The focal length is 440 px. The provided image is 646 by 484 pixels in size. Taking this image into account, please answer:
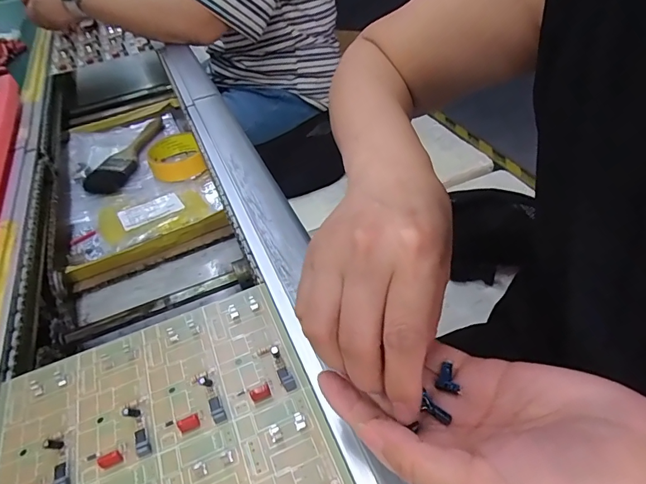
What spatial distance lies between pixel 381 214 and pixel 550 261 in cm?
12.2

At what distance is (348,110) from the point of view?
33.5 centimetres

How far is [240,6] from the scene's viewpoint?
0.727 metres

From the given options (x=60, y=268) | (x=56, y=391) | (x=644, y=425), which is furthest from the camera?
(x=60, y=268)

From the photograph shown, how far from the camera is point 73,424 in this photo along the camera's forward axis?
0.268m

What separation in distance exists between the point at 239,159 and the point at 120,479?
0.992 ft

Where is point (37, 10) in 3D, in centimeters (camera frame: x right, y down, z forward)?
(-48.4, -39.1, 73.8)

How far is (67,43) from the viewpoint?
0.808m

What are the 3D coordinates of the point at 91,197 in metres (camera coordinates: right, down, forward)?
(-0.313, -0.061, 0.591)

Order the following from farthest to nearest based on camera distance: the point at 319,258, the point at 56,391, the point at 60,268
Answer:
the point at 60,268 → the point at 56,391 → the point at 319,258

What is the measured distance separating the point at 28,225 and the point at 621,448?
487 millimetres

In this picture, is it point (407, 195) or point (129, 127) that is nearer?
point (407, 195)

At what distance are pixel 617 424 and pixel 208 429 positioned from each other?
205 mm

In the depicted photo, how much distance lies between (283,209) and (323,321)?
19.7cm

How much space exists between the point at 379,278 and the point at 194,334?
0.567 ft

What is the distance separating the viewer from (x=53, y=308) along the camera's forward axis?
42.9cm

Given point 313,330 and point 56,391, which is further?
point 56,391

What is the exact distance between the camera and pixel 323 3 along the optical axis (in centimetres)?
86.8

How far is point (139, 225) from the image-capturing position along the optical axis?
52.5cm

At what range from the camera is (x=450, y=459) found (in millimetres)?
163

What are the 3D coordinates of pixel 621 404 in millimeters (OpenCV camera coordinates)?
(116, 63, 170)

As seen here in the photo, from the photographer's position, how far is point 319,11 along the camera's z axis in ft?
2.855

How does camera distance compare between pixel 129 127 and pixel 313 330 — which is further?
pixel 129 127
